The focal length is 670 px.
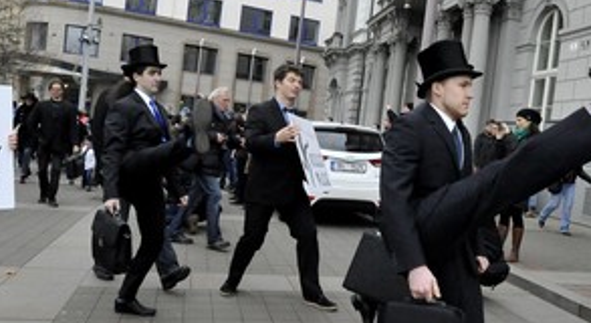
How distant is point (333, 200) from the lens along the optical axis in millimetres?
10178

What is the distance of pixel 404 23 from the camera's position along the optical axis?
82.4ft

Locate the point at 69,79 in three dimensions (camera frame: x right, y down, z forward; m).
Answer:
(-13.37, -4.94, 41.74)

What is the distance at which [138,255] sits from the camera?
16.8 feet

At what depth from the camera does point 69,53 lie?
1744 inches

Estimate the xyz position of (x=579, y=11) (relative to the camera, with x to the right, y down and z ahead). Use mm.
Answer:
(6424, -3397, 14343)

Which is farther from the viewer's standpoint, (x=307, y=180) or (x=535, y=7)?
(x=535, y=7)

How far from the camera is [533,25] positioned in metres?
16.4

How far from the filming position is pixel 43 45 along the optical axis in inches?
1754

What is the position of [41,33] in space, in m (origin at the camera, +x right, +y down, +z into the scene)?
(-16.10, -8.27, 44.77)

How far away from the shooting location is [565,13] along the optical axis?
14926 mm

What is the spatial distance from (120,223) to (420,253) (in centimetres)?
270

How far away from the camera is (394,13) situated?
25.8 metres

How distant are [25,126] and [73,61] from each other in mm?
34036

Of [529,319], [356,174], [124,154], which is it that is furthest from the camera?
[356,174]

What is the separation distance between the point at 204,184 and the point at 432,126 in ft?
17.7

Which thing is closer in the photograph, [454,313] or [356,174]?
[454,313]

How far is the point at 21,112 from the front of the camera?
42.6ft

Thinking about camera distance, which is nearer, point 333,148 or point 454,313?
point 454,313

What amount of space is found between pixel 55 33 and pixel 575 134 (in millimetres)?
45468

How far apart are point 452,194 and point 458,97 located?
0.56 m

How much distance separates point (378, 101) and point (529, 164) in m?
28.2

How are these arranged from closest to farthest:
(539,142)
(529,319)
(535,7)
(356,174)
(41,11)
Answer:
(539,142)
(529,319)
(356,174)
(535,7)
(41,11)
